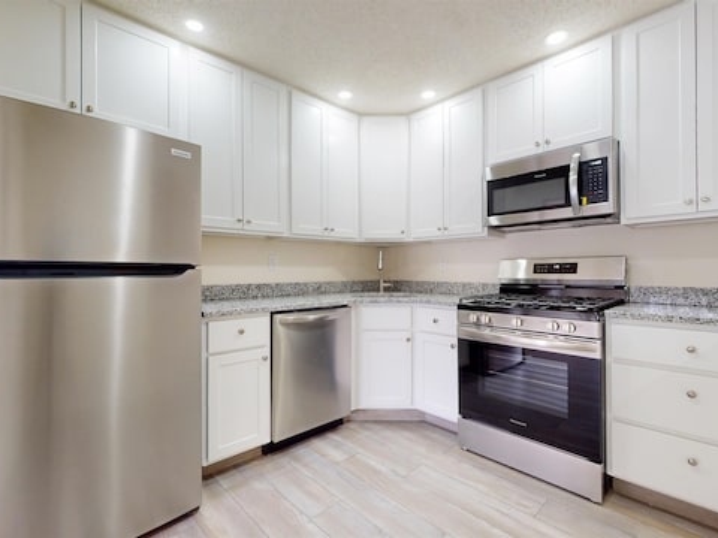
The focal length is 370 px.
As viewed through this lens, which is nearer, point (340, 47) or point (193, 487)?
point (193, 487)

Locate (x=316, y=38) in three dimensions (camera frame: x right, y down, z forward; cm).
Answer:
(-25, -136, 216)

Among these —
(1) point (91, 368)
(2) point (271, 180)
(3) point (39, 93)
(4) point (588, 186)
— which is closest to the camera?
(1) point (91, 368)

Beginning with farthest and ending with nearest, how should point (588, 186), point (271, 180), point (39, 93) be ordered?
point (271, 180)
point (588, 186)
point (39, 93)

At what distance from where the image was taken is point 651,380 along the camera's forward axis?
1.72 meters

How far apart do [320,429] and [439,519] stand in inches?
43.7

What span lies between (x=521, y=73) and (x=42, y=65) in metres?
2.68

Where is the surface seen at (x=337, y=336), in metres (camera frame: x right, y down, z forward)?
(-0.15, 0.49, 2.61)

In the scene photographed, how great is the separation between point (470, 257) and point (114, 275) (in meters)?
2.49

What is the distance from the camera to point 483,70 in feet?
8.20

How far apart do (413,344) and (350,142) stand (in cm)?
176

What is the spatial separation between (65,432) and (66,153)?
3.44ft

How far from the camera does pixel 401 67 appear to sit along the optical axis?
2.46m

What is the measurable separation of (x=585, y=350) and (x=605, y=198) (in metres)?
0.87

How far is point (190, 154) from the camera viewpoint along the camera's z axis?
5.75ft

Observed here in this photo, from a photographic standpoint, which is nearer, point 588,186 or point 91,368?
point 91,368

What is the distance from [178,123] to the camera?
2173mm

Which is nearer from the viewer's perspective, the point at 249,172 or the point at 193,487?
the point at 193,487

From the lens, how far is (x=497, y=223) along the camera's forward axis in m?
2.53

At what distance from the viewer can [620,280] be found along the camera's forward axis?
7.35ft

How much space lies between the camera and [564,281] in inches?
96.8

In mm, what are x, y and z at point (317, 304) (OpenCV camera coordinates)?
(-280, 242, 2519)

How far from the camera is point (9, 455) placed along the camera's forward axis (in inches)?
50.7
